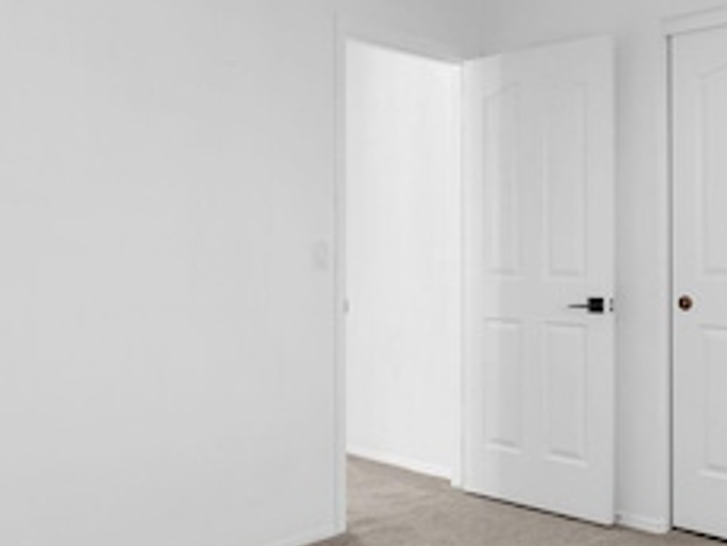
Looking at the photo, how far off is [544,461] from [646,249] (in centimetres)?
108

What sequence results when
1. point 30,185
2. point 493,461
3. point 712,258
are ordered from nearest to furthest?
point 30,185
point 712,258
point 493,461

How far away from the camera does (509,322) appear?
419 cm

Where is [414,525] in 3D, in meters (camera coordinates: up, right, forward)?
(-1.10, 0.24, 3.94)

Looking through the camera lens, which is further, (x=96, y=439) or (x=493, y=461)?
(x=493, y=461)

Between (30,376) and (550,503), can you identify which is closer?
(30,376)

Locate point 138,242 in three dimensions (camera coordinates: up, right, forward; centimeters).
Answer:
(11, -77, 325)

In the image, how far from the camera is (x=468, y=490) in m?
4.41

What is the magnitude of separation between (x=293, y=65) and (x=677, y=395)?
6.92 feet

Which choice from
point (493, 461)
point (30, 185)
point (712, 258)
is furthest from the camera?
point (493, 461)

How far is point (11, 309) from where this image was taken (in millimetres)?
2956

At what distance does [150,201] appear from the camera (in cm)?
328

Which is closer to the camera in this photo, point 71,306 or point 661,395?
point 71,306

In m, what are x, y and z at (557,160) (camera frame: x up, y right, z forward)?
(0.51, 0.88, 3.97)

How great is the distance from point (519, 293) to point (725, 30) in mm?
1459

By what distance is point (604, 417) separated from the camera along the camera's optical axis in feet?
12.5

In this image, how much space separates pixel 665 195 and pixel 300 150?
1546mm

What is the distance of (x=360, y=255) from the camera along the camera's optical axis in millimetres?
5279

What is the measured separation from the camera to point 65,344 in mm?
3074

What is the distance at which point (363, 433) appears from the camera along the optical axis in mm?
5266

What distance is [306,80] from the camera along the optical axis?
3713 mm

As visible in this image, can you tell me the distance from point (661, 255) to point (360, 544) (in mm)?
1739

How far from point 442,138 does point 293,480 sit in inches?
78.8
